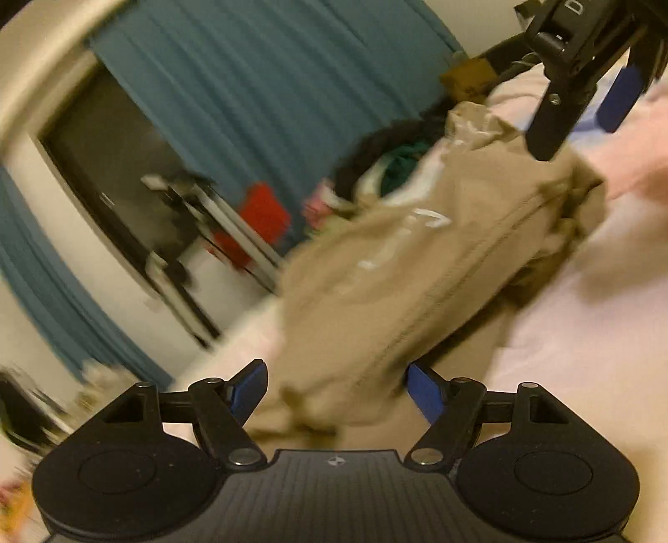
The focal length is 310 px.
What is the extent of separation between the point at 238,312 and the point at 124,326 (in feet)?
2.333

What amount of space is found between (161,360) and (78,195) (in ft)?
3.750

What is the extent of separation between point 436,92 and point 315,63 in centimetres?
71.4

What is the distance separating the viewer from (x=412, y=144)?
114.0 cm

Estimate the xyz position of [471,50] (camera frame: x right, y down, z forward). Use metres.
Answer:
(0.826, -1.515, 1.463)

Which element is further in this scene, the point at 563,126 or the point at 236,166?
the point at 236,166

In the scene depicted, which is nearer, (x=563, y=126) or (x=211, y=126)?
(x=563, y=126)

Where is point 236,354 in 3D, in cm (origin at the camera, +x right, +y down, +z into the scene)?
(-14.5, 9.1, 41.2)

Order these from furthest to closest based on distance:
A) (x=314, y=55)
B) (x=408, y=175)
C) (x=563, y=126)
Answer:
(x=314, y=55) > (x=408, y=175) > (x=563, y=126)

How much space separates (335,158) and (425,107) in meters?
0.622

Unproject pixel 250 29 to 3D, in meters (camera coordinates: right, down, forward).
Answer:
(-0.493, -1.385, 1.208)

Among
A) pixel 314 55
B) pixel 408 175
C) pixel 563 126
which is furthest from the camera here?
pixel 314 55

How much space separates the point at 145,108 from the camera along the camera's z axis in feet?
3.763

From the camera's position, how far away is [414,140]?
1.138m

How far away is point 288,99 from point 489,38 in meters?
1.264

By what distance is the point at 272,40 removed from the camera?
4.116 feet

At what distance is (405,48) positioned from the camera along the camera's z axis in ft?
4.641

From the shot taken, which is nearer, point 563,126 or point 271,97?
point 563,126

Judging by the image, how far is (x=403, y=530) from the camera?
42 millimetres

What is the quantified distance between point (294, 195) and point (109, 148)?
120.4cm

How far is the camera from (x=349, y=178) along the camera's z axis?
1.125 meters

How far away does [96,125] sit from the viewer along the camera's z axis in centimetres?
127.2

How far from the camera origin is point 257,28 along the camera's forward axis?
121.5 centimetres
